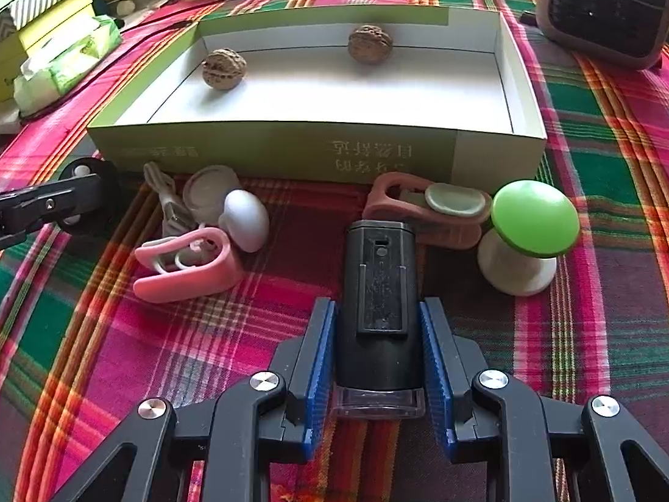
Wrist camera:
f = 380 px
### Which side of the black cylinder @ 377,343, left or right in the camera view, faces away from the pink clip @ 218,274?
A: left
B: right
B: right

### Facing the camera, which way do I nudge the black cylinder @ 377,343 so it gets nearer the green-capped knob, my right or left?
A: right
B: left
B: left

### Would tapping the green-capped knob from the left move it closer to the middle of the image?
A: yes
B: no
B: no

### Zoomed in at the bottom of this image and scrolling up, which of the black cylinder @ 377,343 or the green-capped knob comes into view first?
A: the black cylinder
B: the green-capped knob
A: the black cylinder

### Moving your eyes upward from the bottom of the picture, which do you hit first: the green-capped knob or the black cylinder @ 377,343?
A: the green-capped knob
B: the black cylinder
B: the black cylinder

